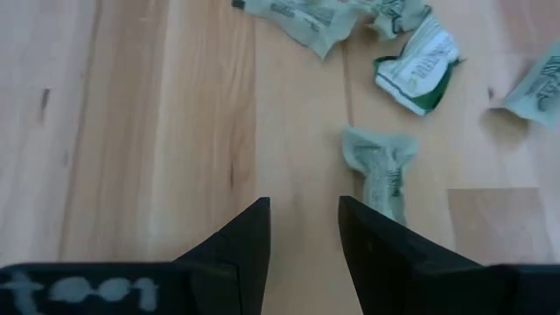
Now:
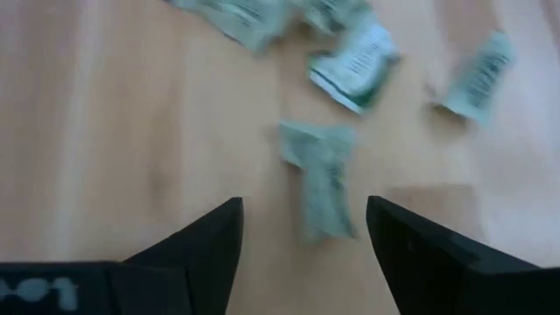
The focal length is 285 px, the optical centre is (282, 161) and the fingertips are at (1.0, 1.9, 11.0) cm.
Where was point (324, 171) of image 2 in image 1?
[384, 177]
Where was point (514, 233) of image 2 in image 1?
out of view
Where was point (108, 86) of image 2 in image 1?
[188, 88]
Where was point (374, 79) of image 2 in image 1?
[436, 82]
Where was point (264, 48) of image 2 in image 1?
[332, 53]
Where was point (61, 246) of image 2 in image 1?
[146, 244]
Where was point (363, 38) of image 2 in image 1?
[427, 42]
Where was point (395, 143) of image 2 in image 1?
[456, 146]
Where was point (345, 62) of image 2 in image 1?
[409, 66]
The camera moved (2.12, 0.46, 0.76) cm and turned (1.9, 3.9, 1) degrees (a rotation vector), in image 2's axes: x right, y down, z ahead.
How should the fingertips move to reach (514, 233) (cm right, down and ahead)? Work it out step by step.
In image 1: out of view, so can't triangulate
Depth ~ 13.0 cm
Right of the camera ~ 10.8 cm
Down from the camera ~ 3.3 cm
From the fingertips = (right, down, depth) - fingertips = (10.8, 3.3, 13.0) - (1.0, 1.9, 11.0) = (9.8, 1.4, 2.0) cm
Between the fingers? no
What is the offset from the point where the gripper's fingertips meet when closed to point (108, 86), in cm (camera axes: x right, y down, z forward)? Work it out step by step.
In image 1: (188, 88)
Lens distortion: small
Corrected for the turn = (188, 88) rotated by (-1.9, -3.9, -1) degrees = (166, 98)
Parallax in x = 166 - 108 = 58 px
Pixels from centre = 166 - 282 = -116 px
Depth = (focal length * move right - pixels from centre * move ahead) / parallax = (285 * 2.12 - (-116) * 0.76) / 58 = (604.2 - (-88.16)) / 58 = 692.36 / 58 = 11.9 cm
Right of the camera ~ -7.4 cm
Down from the camera ~ -3.2 cm
From the fingertips = (right, down, depth) - fingertips = (-7.4, -3.2, 11.9) - (1.0, 1.9, 11.0) = (-8.4, -5.1, 0.9) cm
Between the fingers? no
